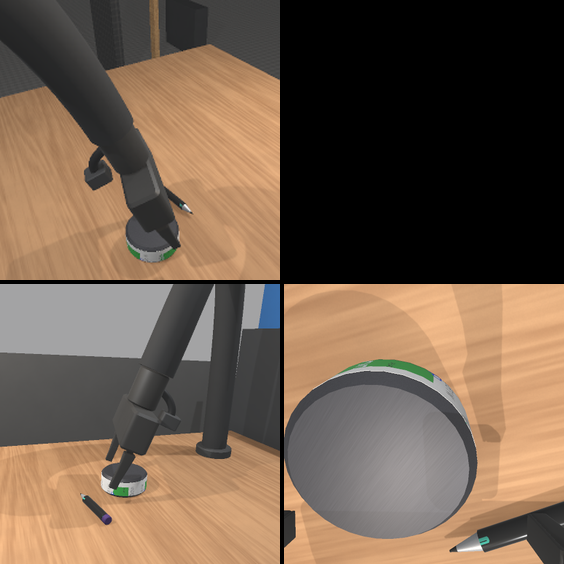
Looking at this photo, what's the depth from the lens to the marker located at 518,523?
15.1 centimeters
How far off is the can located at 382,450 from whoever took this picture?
10.5 centimeters
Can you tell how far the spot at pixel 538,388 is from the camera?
12.7 centimeters
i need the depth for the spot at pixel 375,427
10.1 centimeters
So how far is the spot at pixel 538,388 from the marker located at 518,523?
8.1 centimeters
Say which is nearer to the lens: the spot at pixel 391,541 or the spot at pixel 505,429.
The spot at pixel 505,429
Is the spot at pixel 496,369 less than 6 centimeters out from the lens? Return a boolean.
False
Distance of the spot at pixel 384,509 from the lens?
11.8 centimeters
